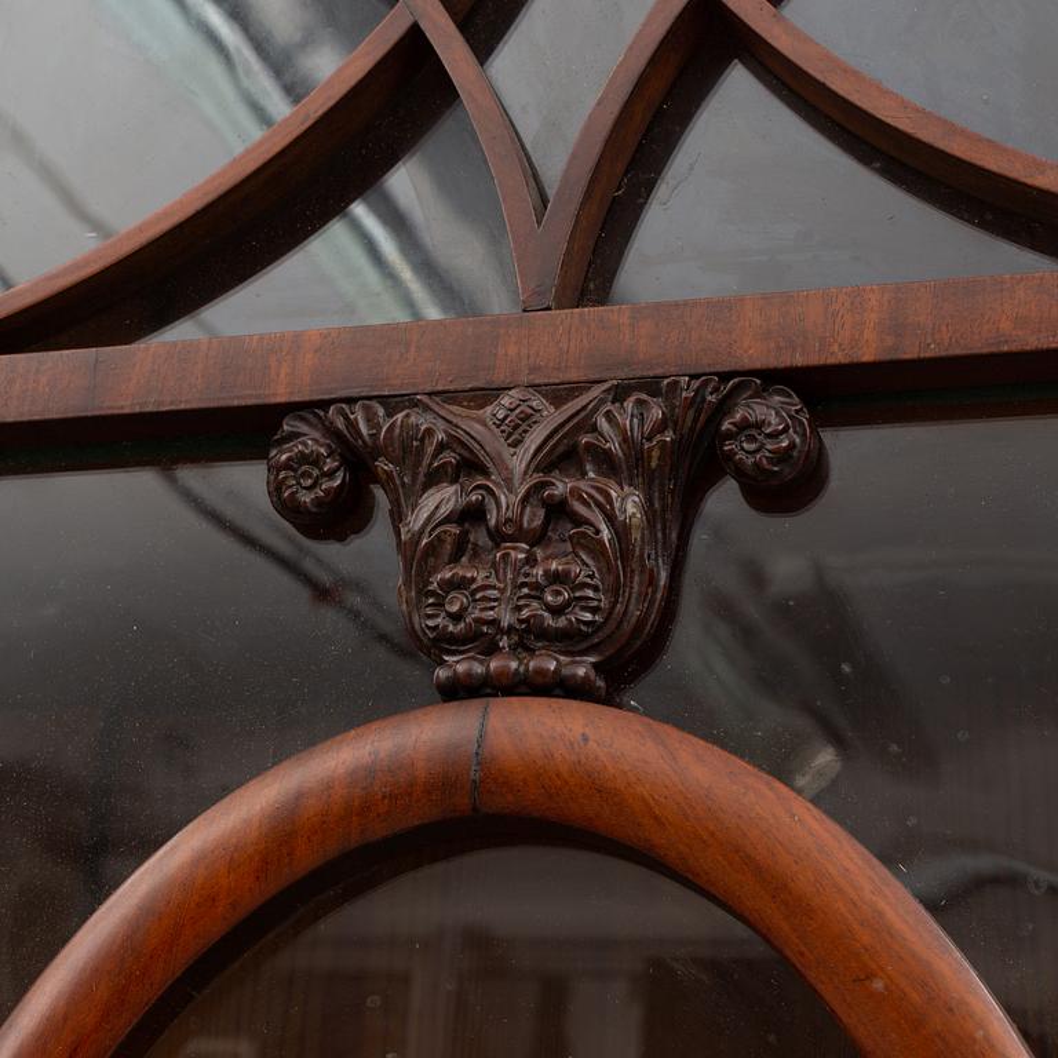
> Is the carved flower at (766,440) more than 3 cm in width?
no
